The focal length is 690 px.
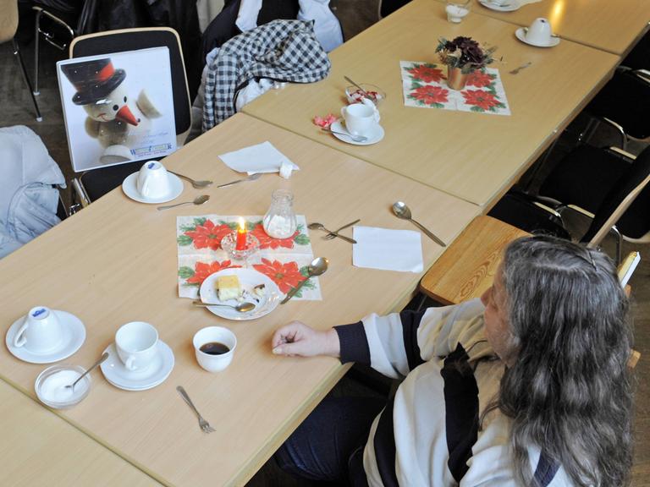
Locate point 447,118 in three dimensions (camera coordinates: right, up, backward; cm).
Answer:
(41, 42, -234)

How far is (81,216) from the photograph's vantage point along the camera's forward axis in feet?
5.79

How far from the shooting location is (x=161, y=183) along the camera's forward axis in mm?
1815

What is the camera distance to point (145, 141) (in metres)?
2.24

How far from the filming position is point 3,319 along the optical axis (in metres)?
1.46

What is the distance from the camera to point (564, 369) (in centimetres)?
109

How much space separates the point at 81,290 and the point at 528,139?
1.47 m

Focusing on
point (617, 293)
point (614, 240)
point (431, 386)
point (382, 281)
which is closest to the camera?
point (617, 293)

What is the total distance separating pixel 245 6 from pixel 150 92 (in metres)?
0.72

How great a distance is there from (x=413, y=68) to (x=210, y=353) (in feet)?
5.28

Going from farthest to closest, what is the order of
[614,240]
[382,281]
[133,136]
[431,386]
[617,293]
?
[614,240] > [133,136] > [382,281] > [431,386] > [617,293]

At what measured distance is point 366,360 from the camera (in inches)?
59.9

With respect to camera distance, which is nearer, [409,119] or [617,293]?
[617,293]

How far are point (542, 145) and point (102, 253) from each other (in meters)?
1.44

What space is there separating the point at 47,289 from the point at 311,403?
0.64m

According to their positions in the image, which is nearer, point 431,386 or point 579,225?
point 431,386

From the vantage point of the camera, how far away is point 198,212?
1815mm

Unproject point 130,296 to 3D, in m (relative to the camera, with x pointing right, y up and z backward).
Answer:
(-0.44, -0.12, -1.56)

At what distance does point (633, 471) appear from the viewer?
2230 mm

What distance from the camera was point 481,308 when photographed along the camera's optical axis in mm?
1485

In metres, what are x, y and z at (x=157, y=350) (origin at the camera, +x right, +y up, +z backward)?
(-0.34, -0.22, -1.41)

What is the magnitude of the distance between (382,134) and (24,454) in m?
1.41

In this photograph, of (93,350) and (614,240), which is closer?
(93,350)
